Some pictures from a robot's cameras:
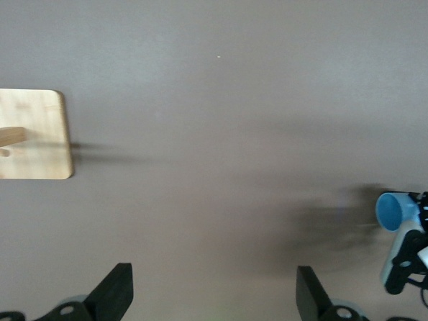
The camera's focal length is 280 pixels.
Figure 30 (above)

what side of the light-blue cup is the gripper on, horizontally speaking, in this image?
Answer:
left
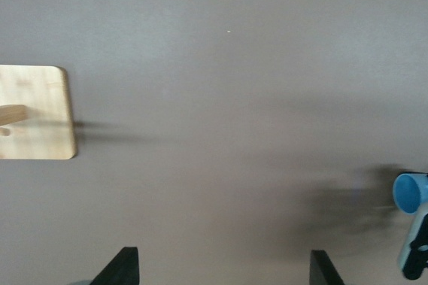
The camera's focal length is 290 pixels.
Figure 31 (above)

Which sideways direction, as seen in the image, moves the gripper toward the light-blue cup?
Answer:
right
